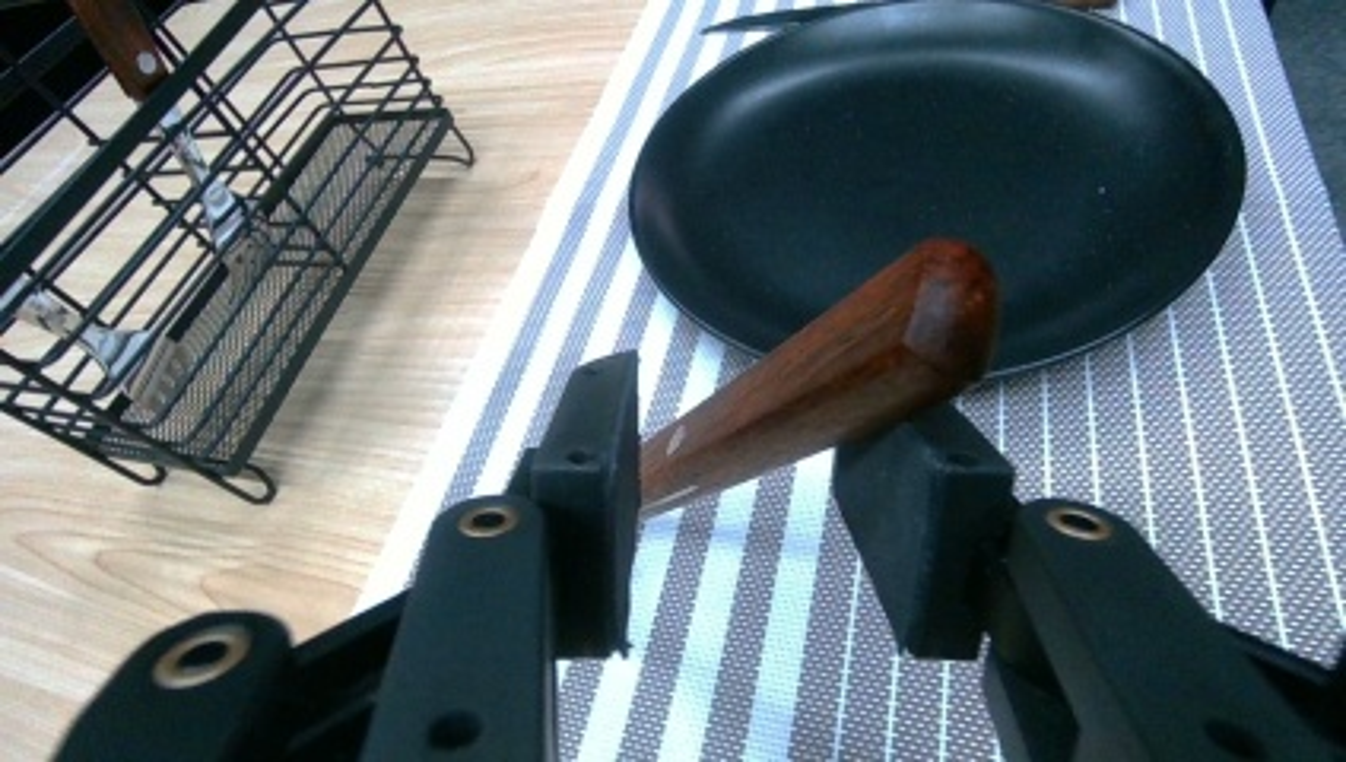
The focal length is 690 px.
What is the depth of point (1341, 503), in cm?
18.3
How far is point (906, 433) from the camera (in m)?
0.080
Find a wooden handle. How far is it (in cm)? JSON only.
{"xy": [880, 360], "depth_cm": 7.4}
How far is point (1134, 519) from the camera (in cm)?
19.3
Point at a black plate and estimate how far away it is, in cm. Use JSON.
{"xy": [1001, 125], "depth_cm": 28.2}
